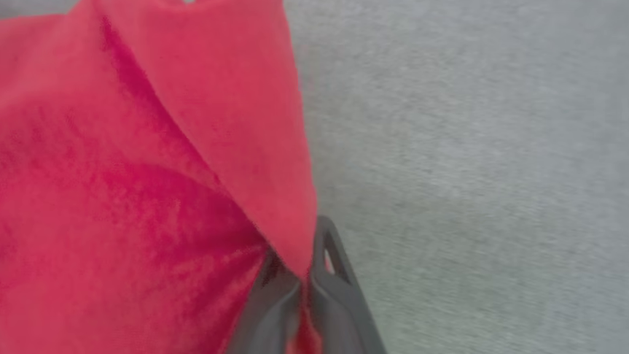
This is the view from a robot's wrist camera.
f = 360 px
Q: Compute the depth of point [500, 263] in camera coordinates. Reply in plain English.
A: The camera is 6.6 inches from point [500, 263].
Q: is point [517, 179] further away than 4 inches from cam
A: Yes
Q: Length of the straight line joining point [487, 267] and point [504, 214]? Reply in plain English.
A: My estimate is 1.0 inches.
